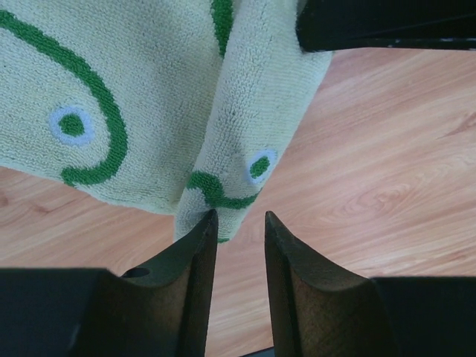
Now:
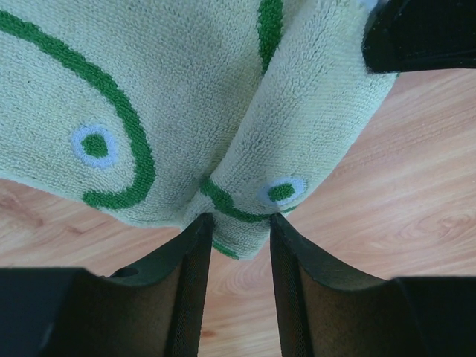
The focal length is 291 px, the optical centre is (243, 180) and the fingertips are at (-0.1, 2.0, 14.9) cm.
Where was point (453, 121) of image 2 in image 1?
[382, 108]
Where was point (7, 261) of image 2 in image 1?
out of view
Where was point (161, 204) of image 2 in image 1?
[131, 182]
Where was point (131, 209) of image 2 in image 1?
[102, 184]
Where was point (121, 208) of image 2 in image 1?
[93, 183]
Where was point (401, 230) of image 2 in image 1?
[345, 205]
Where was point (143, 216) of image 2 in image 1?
[113, 193]
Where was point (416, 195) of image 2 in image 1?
[355, 172]
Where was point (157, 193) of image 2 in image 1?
[127, 168]
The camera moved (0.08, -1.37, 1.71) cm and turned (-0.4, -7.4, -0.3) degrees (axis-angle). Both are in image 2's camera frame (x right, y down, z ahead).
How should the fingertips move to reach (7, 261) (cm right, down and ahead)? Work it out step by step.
Match in image 1: out of view, so can't triangulate
Depth by eye ≈ 18.3 cm
Right of the camera ≈ -15.1 cm
Down from the camera ≈ 5.2 cm
From the fingertips = (right, down, depth) − fingertips = (-15.1, 5.2, 18.3) − (-0.1, 2.0, 14.9) = (-15.0, 3.2, 3.4) cm
Between the fingers? no
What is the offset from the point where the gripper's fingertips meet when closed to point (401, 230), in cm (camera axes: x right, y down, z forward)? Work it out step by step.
Match in image 1: (345, 205)
Lens distortion: small
With the camera's turn undone = (345, 205) rotated by (0.4, 7.4, 0.3) degrees = (389, 205)
Disparity in y = 205 − 230 = -25 px
Pixels from centre = 205 − 180 = 25 px
Depth = (focal length × move down − pixels from centre × move ahead) ÷ disparity = (291 × (-1.37) − 25 × 1.71) ÷ (-25) = (-398.67 − 42.75) ÷ (-25) = -441.42 ÷ (-25) = 17.7 cm
Right of the camera = (x − centre x) × depth ÷ focal length = (401 − 243) × 17.7 ÷ 291 = 9.6 cm
Down from the camera = (y − centre y) × depth ÷ focal length = (230 − 180) × 17.7 ÷ 291 = 3.0 cm
From the fingertips = (right, down, depth) − fingertips = (9.6, 3.0, 17.7) − (-0.1, 2.0, 14.9) = (9.7, 1.0, 2.8) cm
Between the fingers? no
